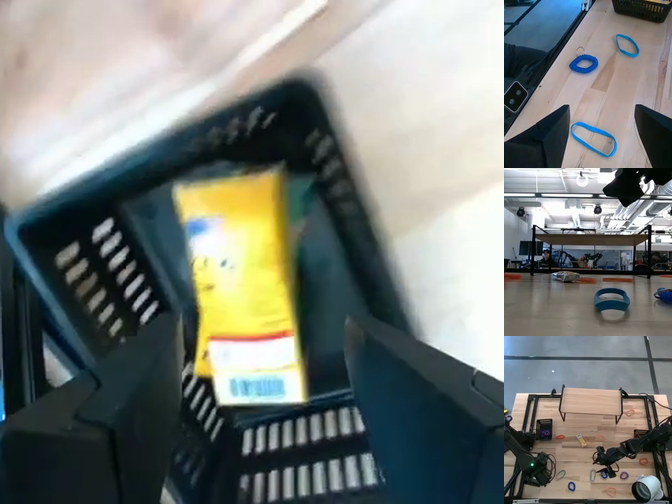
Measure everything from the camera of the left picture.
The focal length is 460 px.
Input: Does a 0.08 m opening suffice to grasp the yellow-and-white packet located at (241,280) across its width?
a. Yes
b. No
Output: a.
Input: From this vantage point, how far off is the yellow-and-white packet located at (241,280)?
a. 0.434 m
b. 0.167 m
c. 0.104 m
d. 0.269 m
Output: b.
